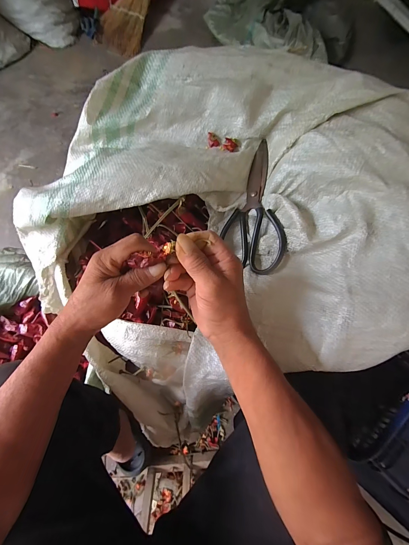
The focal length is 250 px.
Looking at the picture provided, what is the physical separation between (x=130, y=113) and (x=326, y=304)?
394 mm

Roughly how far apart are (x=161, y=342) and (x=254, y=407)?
161mm

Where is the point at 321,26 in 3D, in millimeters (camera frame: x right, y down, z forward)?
(549, -1152, 1175)

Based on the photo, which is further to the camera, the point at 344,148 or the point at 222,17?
the point at 222,17

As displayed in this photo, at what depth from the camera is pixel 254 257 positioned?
0.386 metres

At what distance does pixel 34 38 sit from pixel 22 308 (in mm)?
1386

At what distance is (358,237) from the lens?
1.020ft

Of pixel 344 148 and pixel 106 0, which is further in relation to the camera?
pixel 106 0

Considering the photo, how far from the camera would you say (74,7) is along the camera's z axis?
1.189 metres

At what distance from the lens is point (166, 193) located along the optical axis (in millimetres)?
340

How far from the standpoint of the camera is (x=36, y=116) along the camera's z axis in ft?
3.744

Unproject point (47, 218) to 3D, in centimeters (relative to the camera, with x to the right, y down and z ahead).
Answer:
(-21.8, -7.5, 34.9)

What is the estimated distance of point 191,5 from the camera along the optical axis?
1260mm

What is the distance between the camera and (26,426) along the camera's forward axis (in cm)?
25.3

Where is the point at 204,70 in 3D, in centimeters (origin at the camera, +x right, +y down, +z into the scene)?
(0.0, -30.2, 37.4)

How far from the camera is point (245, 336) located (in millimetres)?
264

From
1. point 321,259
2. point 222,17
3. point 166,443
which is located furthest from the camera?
point 222,17

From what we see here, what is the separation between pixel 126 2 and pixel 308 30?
0.886m

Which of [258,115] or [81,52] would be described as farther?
[81,52]

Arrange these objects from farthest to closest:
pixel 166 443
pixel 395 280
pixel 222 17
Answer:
pixel 222 17
pixel 166 443
pixel 395 280

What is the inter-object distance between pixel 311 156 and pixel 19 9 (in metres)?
1.607

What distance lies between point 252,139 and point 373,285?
0.270m

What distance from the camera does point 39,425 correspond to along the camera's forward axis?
0.860 feet
